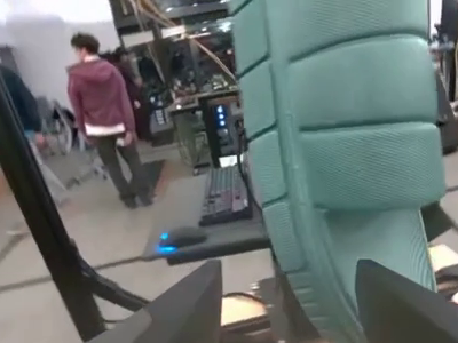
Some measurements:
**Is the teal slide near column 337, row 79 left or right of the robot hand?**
Confirmed: right.

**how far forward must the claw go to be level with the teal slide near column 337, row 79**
2.5cm ahead.

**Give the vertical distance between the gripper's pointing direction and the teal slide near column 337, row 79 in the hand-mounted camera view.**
Roughly 5.3cm up.

